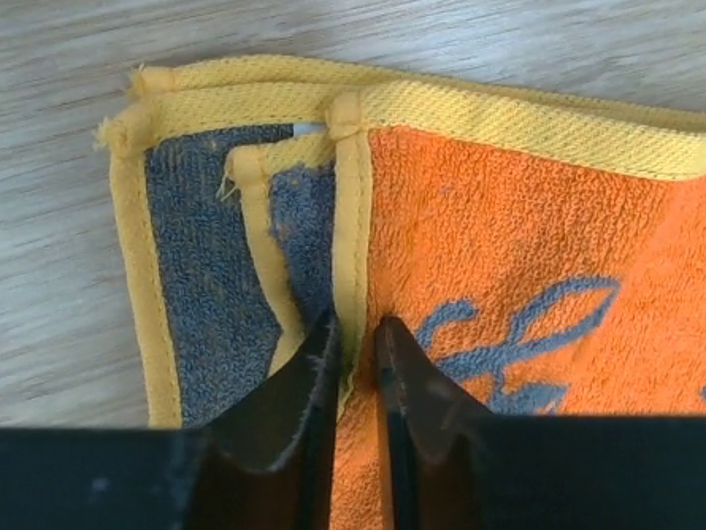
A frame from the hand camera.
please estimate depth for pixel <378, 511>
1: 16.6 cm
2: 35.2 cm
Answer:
1: 16.6 cm
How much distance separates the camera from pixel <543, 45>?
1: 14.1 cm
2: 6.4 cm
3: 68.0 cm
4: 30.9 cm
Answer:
1: 14.1 cm
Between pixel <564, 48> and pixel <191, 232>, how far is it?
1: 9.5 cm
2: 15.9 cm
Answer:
1: 9.5 cm
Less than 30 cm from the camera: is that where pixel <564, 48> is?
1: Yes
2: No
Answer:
1: Yes
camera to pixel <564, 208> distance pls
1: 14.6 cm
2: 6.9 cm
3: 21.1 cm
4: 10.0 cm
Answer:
1: 14.6 cm
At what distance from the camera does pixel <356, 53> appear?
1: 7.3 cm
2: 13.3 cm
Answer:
2: 13.3 cm
